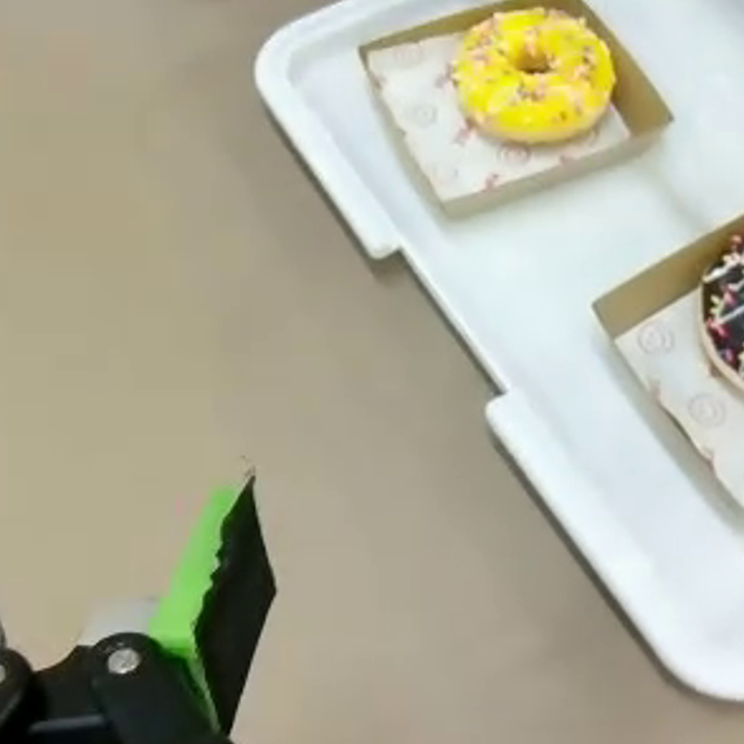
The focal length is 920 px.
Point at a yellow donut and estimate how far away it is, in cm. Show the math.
Position in the image: (535, 74)
Endpoints: (454, 75), (613, 75)
Apparent size = 613 - 454 = 159 px
Real size: about 9.1 cm
Distance = focal length * real size / apparent size = 920 * 9.1 / 159 = 52.7 cm
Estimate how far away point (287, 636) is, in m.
0.375
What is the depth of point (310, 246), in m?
0.489
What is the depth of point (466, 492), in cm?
41.4
